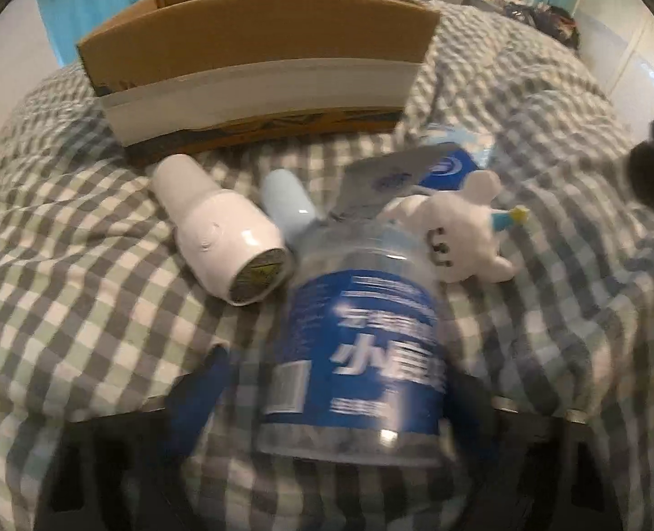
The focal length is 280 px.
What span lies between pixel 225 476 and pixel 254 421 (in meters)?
0.027

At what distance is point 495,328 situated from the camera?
11.4 centimetres

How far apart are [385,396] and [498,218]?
0.301 ft

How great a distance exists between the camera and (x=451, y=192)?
0.381 feet

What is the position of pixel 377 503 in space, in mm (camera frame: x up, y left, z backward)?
(-88, -19, -74)

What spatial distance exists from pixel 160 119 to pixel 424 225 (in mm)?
163

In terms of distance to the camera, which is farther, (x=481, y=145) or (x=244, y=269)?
(x=481, y=145)

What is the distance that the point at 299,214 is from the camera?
13.2cm

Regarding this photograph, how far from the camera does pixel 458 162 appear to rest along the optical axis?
0.150 m

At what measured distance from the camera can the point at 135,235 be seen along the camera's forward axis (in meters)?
0.117

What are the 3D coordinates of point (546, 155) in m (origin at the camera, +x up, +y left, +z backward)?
(0.074, -0.144, -0.131)

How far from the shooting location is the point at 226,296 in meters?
0.112

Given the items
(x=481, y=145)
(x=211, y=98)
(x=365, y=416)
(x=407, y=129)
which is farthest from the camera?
(x=407, y=129)

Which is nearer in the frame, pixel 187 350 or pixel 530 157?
pixel 187 350

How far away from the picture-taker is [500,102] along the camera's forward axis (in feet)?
0.623

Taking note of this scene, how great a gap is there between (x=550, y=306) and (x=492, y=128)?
6.81 inches

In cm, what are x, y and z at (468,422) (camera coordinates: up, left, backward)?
(-4.5, -4.1, -6.4)

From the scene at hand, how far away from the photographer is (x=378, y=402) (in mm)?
63

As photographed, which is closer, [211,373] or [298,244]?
[211,373]

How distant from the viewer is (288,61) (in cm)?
12.7

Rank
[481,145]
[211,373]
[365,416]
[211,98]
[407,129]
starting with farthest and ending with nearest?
[407,129] → [481,145] → [211,98] → [211,373] → [365,416]

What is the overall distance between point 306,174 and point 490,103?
19.0cm

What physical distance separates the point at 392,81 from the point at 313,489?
228 mm
